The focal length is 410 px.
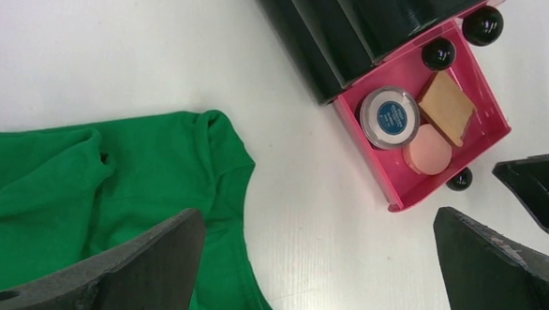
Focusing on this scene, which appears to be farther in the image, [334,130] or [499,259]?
[334,130]

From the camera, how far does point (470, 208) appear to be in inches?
17.43

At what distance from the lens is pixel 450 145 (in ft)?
1.37

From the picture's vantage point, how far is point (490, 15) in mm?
288

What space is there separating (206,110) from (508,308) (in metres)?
0.34

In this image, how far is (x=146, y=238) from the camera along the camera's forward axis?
0.380 ft

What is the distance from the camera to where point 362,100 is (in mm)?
416

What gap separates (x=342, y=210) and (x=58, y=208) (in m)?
0.24

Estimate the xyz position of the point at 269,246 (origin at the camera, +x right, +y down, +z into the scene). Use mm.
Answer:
(-4, 87, 386)

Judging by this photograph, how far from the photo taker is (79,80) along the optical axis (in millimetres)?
372

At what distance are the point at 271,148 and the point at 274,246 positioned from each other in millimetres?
95

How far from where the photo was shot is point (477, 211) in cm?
44.4

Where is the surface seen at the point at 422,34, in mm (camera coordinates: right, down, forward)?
(97, -79, 257)

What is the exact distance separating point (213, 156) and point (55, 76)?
0.15 metres

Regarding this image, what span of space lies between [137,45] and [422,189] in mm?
311

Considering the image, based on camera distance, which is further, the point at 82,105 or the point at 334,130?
the point at 334,130

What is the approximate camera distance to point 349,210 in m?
0.41

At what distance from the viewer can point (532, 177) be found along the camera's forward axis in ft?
1.02

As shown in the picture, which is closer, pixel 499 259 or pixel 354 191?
pixel 499 259

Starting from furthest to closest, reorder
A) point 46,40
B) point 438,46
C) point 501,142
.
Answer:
1. point 501,142
2. point 46,40
3. point 438,46

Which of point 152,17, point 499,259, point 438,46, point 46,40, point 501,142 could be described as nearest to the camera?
point 499,259

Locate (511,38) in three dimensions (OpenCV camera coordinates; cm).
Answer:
(30.7, -15.2, 49.5)

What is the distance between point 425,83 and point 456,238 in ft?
1.16
